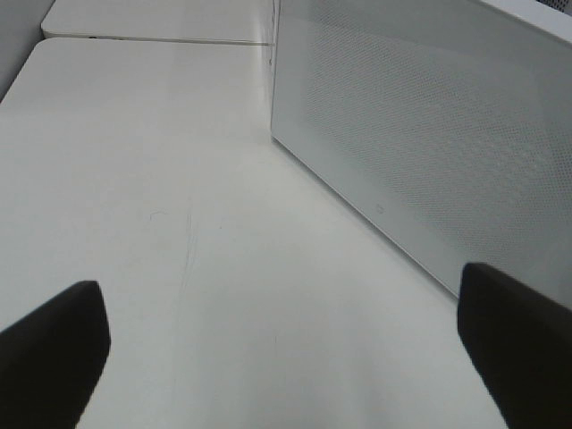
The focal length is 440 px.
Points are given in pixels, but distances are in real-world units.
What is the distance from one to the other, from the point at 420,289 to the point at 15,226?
397 mm

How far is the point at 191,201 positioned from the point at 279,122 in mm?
136

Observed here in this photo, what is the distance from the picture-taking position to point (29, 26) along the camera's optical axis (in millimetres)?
652

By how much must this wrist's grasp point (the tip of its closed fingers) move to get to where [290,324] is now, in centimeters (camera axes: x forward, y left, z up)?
(26.6, -0.5, -8.2)

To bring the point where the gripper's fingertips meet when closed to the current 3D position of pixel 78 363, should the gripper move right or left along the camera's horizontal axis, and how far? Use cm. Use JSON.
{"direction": "left", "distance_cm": 4.9}

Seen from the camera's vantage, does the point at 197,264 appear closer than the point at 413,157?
No

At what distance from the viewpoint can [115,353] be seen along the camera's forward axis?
360mm

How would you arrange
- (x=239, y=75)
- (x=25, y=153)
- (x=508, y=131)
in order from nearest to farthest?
(x=508, y=131) < (x=25, y=153) < (x=239, y=75)

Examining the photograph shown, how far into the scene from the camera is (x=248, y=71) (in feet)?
2.12

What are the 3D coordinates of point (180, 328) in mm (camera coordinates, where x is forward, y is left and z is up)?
(378, 89, -114)

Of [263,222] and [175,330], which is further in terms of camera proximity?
[263,222]

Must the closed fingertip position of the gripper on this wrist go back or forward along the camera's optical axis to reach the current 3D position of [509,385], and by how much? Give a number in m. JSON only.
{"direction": "back", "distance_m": 0.021}

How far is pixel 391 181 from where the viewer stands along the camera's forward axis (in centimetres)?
40.7

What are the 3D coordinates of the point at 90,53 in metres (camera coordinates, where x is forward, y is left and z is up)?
(0.650, 0.283, 0.207)

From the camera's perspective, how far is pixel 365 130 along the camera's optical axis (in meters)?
0.40

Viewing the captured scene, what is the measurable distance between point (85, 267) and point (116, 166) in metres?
0.13

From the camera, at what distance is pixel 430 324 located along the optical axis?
39.7 cm

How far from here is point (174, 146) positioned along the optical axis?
530mm

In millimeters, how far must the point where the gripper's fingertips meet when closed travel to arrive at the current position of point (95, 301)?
49

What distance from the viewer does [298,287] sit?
1.355 feet

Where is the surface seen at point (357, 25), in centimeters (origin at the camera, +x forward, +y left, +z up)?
(35.2, -5.9, 13.5)

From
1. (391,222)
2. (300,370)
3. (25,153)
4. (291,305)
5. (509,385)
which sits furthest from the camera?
(25,153)

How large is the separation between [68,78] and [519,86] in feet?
1.82

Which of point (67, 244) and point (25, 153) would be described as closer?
point (67, 244)

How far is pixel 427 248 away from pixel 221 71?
1.298ft

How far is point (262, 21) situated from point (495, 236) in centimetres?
56.1

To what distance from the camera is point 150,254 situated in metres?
0.42
